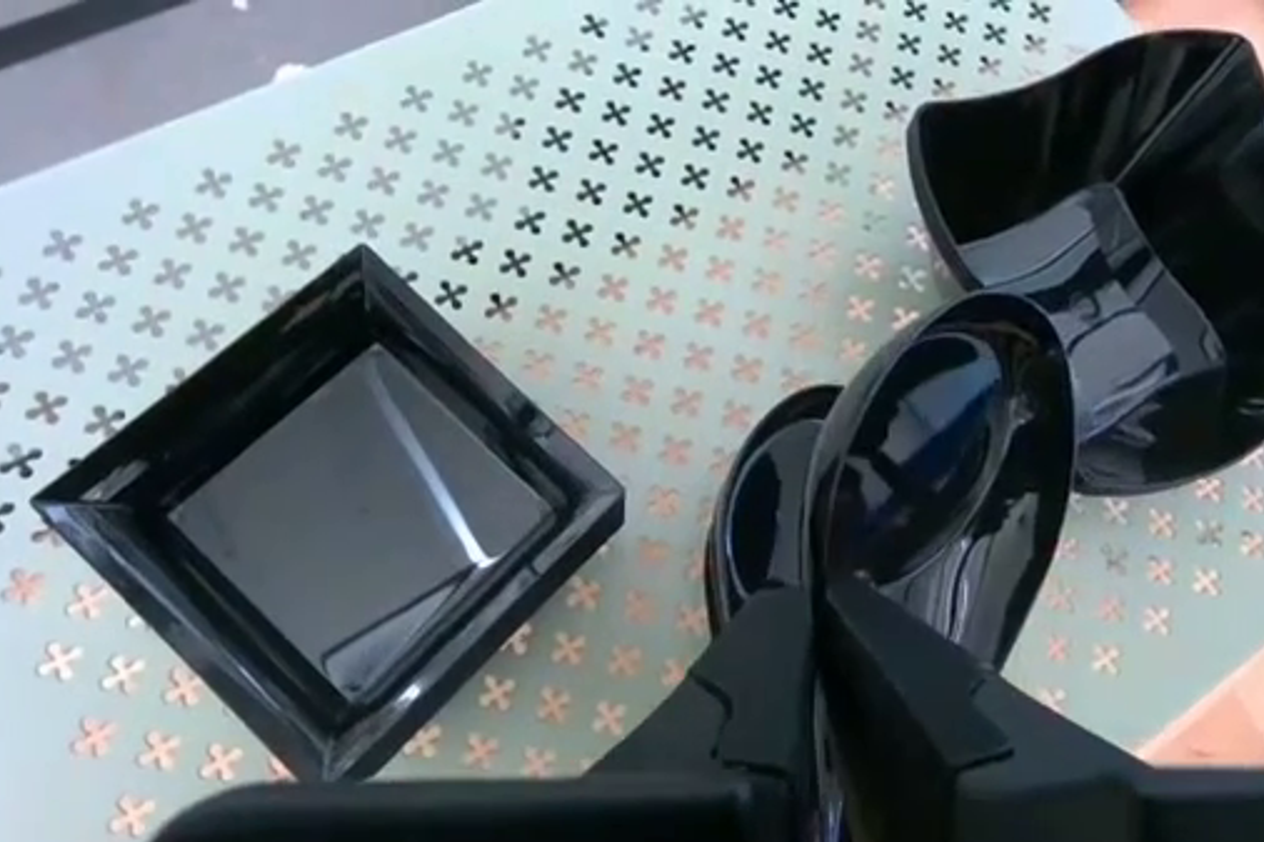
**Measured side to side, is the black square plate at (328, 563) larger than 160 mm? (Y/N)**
N.

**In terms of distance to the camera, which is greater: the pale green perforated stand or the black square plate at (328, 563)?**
The pale green perforated stand.

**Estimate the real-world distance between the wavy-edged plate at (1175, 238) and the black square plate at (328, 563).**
198 mm.

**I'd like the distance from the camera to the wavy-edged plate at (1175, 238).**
194 mm.

